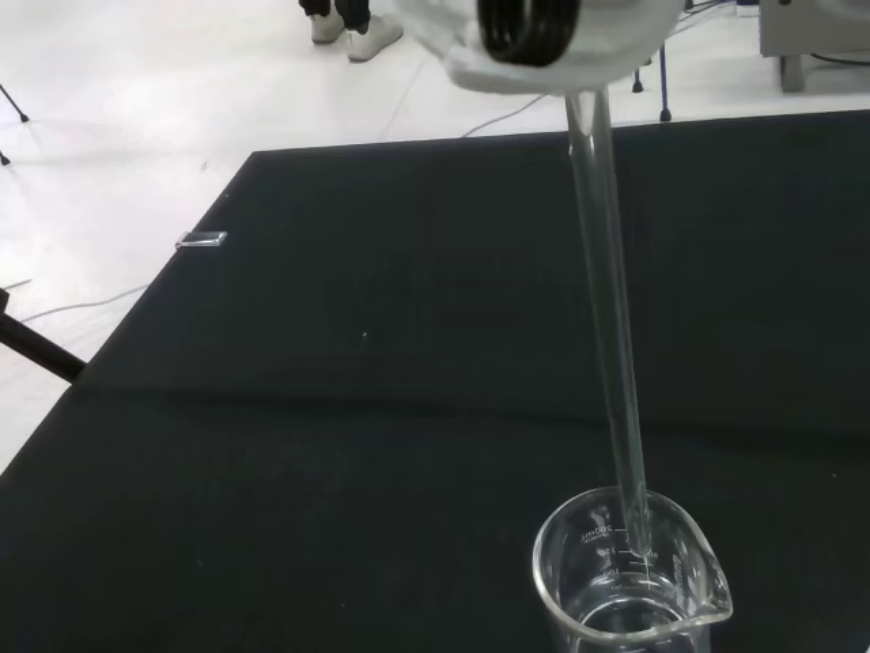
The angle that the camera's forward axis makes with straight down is 50°.
